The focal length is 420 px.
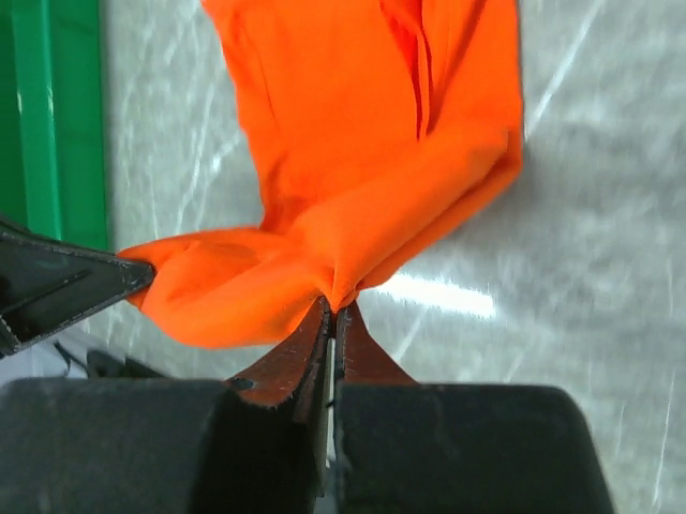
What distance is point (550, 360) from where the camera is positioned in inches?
11.07

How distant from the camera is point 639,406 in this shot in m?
0.257

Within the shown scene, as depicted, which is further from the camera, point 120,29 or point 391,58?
point 120,29

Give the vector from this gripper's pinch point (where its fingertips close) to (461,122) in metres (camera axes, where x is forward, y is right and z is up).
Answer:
(0.127, 0.078, 0.106)

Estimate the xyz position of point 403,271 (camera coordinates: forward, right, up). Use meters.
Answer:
(0.330, 0.041, -0.013)

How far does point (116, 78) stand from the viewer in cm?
49.5

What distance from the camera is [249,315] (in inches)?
6.97

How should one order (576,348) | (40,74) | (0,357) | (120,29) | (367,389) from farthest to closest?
1. (40,74)
2. (120,29)
3. (576,348)
4. (0,357)
5. (367,389)

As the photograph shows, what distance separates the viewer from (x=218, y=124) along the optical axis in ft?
1.366

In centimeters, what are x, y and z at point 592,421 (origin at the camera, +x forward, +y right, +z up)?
(27.2, 15.7, -10.9)

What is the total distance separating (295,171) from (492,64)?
0.171m

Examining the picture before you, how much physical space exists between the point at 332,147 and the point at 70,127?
1.150 ft

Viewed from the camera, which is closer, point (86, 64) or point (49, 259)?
point (49, 259)

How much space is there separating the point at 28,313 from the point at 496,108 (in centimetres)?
31.3

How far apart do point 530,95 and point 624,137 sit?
61 millimetres

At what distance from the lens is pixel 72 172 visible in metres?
0.492

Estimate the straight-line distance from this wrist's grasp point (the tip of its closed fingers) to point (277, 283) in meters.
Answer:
0.031

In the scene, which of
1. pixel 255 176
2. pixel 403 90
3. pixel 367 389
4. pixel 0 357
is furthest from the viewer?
pixel 255 176

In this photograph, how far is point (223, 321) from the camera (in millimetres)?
184

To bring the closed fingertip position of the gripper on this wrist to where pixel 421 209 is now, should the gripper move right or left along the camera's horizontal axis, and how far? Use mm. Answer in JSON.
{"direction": "right", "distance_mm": 38}

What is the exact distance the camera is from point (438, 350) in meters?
0.323

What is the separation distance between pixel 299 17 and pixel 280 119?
8.1cm

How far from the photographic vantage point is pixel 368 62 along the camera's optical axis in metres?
0.308

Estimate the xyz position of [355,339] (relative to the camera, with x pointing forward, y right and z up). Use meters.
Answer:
(0.100, 0.001, -0.020)

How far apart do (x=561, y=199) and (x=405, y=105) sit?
122 mm

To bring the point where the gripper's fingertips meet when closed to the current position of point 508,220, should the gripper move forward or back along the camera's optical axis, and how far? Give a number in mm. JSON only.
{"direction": "forward", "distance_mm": 135}

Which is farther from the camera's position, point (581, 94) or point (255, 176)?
point (255, 176)
